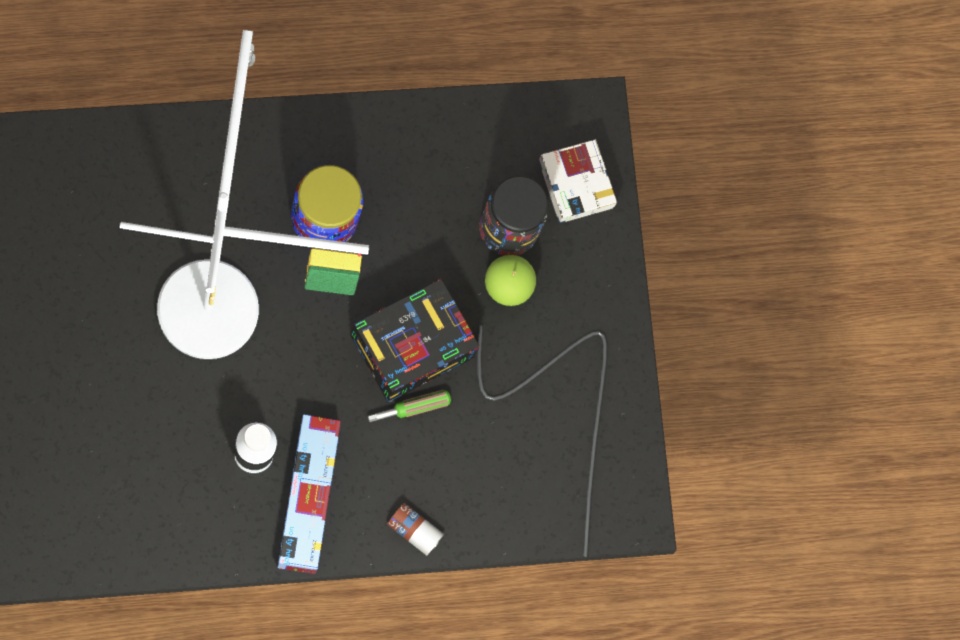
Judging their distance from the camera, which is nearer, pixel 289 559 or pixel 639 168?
pixel 289 559

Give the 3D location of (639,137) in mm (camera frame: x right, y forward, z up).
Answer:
(228, 4921, 261)

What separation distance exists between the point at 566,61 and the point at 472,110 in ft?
2.255

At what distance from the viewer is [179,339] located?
4.146 meters

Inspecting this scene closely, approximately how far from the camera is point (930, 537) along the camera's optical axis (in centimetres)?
482.7

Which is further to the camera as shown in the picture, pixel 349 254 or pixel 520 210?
pixel 520 210

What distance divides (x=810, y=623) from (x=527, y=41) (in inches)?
36.31

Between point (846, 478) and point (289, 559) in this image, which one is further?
point (846, 478)

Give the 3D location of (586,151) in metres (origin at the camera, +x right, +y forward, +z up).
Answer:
(0.131, 4.245, 0.208)

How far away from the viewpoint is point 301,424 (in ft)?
13.531

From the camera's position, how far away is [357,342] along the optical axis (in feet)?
13.657

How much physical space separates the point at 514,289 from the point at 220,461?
1.347ft

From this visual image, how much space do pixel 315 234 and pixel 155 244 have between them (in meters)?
0.200

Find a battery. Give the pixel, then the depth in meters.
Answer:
(415, 529), 4.104 meters

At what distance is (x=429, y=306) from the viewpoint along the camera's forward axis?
13.580 feet

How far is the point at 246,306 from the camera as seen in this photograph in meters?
4.165

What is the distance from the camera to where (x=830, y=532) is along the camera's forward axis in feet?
15.791

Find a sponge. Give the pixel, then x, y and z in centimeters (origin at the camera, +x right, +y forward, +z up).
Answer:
(332, 271), at (-16.4, 383.9, 5.4)

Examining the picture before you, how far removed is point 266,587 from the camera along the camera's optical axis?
15.444 ft
